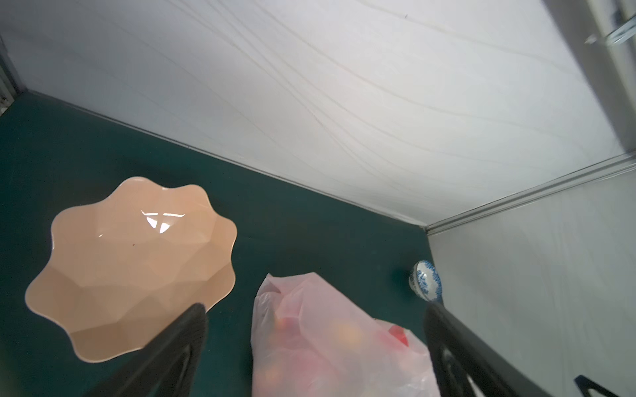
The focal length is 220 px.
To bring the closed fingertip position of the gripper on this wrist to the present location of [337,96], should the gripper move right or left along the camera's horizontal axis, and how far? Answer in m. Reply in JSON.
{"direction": "right", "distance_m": 0.036}

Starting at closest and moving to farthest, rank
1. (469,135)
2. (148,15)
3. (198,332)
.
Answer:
(198,332), (148,15), (469,135)

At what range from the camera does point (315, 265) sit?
56.6 centimetres

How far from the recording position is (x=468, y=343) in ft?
0.233

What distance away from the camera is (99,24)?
0.272m

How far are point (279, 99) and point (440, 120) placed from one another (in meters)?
0.305

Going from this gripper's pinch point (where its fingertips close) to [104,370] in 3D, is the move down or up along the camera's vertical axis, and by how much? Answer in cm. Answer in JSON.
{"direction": "down", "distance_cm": 18.3}

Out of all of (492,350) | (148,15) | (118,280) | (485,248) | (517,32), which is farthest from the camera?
(485,248)

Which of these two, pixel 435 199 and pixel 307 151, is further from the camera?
pixel 435 199

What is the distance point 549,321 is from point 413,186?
0.471m

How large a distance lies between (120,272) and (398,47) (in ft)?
1.735

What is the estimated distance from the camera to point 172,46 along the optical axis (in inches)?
11.60

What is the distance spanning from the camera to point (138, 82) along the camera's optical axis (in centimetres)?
34.2

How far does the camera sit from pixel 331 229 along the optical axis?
25.36 inches

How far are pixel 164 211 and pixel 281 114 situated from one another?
0.271 meters

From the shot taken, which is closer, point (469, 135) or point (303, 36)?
point (303, 36)

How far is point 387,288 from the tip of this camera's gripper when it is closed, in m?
0.646

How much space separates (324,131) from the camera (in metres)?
0.448

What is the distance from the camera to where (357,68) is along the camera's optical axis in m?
0.329

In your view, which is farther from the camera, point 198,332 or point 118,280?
point 118,280

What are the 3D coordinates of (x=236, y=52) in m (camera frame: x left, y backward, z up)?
(0.109, -0.305, 0.182)

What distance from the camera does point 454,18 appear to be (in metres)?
0.278

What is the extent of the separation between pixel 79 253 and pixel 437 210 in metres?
0.884

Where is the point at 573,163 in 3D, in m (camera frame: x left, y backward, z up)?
(-0.637, -0.548, 0.070)

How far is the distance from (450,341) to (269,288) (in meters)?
0.416

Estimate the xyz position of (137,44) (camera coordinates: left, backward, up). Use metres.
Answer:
(0.234, -0.291, 0.184)

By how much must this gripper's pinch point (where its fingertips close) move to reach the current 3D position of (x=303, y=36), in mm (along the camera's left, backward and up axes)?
(15, -194, 242)
